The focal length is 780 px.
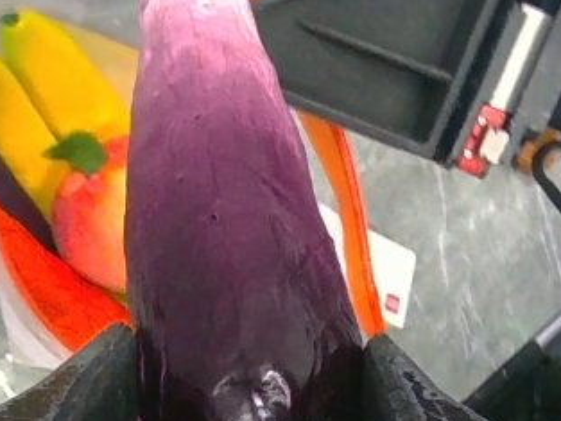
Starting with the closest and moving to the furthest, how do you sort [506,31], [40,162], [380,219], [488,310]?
[506,31] < [40,162] < [380,219] < [488,310]

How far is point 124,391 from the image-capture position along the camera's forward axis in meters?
0.12

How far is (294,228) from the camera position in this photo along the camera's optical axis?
142 mm

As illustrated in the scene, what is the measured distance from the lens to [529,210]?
0.68m

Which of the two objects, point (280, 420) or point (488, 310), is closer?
point (280, 420)

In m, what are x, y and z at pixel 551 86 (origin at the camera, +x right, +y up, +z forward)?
(0.075, 0.034, 0.216)

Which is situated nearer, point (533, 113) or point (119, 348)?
point (119, 348)

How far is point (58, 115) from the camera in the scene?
0.35 meters

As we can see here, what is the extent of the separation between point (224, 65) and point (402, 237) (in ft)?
1.42

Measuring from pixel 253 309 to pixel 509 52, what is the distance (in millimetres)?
126

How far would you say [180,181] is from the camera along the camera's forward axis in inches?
5.87

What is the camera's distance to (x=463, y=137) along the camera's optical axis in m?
0.22

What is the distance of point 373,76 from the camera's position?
0.23 meters

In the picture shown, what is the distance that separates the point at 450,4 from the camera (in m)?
0.23

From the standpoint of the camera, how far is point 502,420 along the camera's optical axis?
23.32 inches

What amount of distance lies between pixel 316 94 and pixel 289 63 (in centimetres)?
1.2

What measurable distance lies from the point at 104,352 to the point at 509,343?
557 millimetres

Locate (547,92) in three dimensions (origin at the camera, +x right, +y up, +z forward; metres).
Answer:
(0.075, 0.033, 0.217)

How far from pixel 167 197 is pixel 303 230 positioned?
0.089 feet

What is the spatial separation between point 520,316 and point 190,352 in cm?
56.5

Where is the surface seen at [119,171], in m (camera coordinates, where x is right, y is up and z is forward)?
(-0.070, 0.017, 0.340)

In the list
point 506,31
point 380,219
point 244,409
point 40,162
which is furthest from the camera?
point 380,219

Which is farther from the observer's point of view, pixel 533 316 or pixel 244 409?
pixel 533 316
